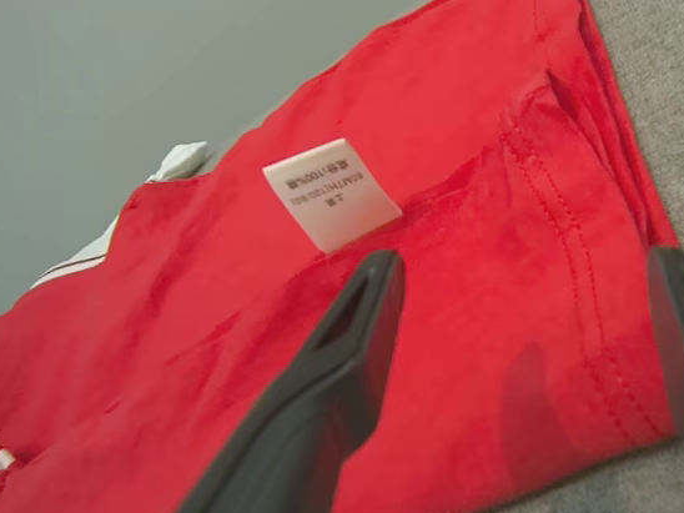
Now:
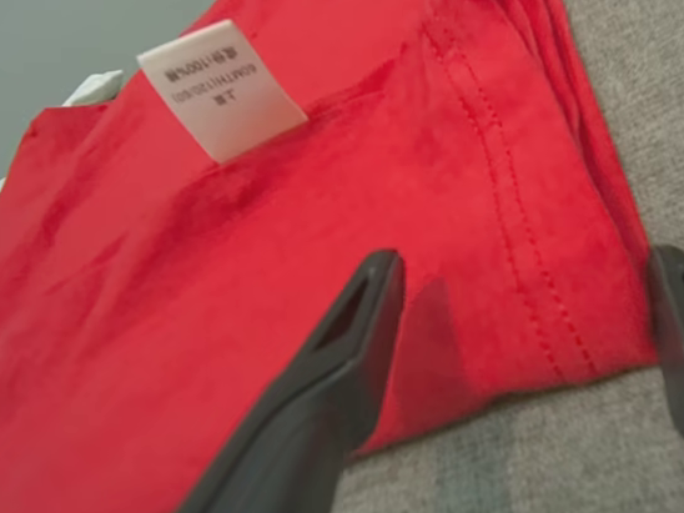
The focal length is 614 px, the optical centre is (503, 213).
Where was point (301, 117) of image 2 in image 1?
[397, 212]
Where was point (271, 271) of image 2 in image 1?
hidden
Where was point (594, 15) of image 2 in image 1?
[656, 122]
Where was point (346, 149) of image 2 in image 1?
[434, 237]
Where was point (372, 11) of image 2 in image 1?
[448, 105]
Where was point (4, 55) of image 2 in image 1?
[84, 118]
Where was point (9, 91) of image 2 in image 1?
[87, 150]
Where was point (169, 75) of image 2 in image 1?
[289, 183]
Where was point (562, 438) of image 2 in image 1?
out of view
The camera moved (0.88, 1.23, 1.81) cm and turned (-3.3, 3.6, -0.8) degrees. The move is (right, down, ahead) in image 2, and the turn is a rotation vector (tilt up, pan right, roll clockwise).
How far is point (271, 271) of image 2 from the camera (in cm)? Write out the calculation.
Same point in image 1: hidden, so can't triangulate
Estimated depth ≈ 13.9 cm
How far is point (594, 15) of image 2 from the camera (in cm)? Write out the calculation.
Same point in image 1: (656, 122)
Lens distortion: small
Corrected for the turn = (656, 122) rotated by (3.3, -3.6, 0.8) degrees = (618, 89)
Disparity in y = 89 - 15 = 74 px
Pixels from centre = 89 - 213 = -124 px
Depth = (focal length · move down - pixels from centre · move ahead) / disparity = (614 · 1.23 - (-124) · 1.81) / 74 = (755.22 - (-224.44)) / 74 = 979.66 / 74 = 13.2 cm
